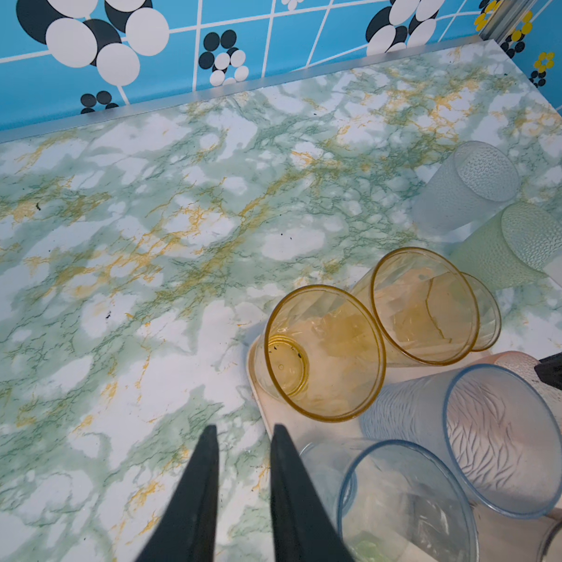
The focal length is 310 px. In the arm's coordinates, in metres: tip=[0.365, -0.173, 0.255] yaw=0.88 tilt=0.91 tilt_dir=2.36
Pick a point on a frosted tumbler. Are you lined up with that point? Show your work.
Frosted tumbler: at (469, 190)
Going straight down, the gripper lands at: (213, 425)
Error right in the image ≈ 0.261 m
Error up in the image ≈ 0.208 m
Image right, in the arm's axes = (cos(yaw), sin(yaw)) = (cos(0.88), sin(0.88)) = (0.637, 0.771)
Image up, in the arm's axes = (-sin(yaw), cos(yaw)) = (-0.771, 0.637)
Move = error right × image right + error up × image up = 0.261 × (0.637, 0.771) + 0.208 × (-0.771, 0.637) = (0.006, 0.334) m
New position = tip + move = (0.365, -0.173) + (0.006, 0.334) = (0.371, 0.161) m
Distance to move = √(0.006² + 0.334²) = 0.334 m
Lined up (within 0.02 m)? 0.334 ≥ 0.02, so no
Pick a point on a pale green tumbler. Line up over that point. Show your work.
Pale green tumbler: at (509, 244)
Going straight down, the gripper lands at: (213, 425)
Error right in the image ≈ 0.283 m
Error up in the image ≈ 0.148 m
Image right, in the arm's axes = (cos(yaw), sin(yaw)) = (cos(0.88), sin(0.88)) = (0.637, 0.771)
Image up, in the arm's axes = (-sin(yaw), cos(yaw)) = (-0.771, 0.637)
Move = error right × image right + error up × image up = 0.283 × (0.637, 0.771) + 0.148 × (-0.771, 0.637) = (0.066, 0.312) m
New position = tip + move = (0.365, -0.173) + (0.066, 0.312) = (0.431, 0.139) m
Distance to move = √(0.066² + 0.312²) = 0.319 m
Lined up to begin with (within 0.02 m)? 0.319 ≥ 0.02, so no
